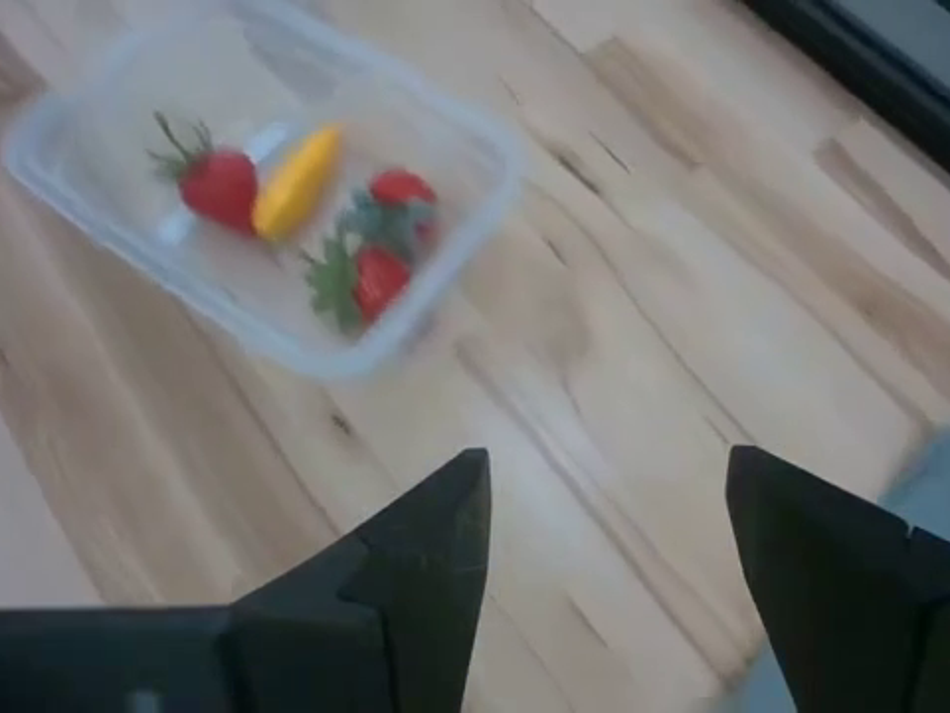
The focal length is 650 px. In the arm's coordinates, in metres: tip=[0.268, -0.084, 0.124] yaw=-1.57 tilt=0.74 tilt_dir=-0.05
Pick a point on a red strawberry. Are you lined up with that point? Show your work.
Red strawberry: pixel (382, 270)
Going straight down, the gripper lands at: (562, 551)
Error right in the picture ≈ -0.071 m
Error up in the picture ≈ 0.103 m
Picture right, in the arm's axes = (cos(yaw), sin(yaw)) = (cos(-1.57), sin(-1.57)) = (0.001, -1.000)
Picture up, in the arm's axes = (-sin(yaw), cos(yaw)) = (1.000, 0.001)
Move = error right × picture right + error up × picture up = -0.071 × (0.001, -1.000) + 0.103 × (1.000, 0.001) = (0.103, 0.071) m
Goal = tip + move = (0.268, -0.084) + (0.103, 0.071) = (0.371, -0.013) m
Distance to move = √(0.103² + 0.071²) = 0.125 m
Lined up (within 0.02 m)? 0.125 ≥ 0.02, so no
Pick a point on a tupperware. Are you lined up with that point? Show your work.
Tupperware: pixel (246, 68)
Going straight down, the gripper lands at: (562, 551)
Error right in the picture ≈ -0.158 m
Error up in the picture ≈ 0.233 m
Picture right, in the arm's axes = (cos(yaw), sin(yaw)) = (cos(-1.57), sin(-1.57)) = (0.001, -1.000)
Picture up, in the arm's axes = (-sin(yaw), cos(yaw)) = (1.000, 0.001)
Move = error right × picture right + error up × picture up = -0.158 × (0.001, -1.000) + 0.233 × (1.000, 0.001) = (0.233, 0.158) m
Goal = tip + move = (0.268, -0.084) + (0.233, 0.158) = (0.501, 0.074) m
Distance to move = √(0.233² + 0.158²) = 0.282 m
Lined up (within 0.02 m)? 0.282 ≥ 0.02, so no
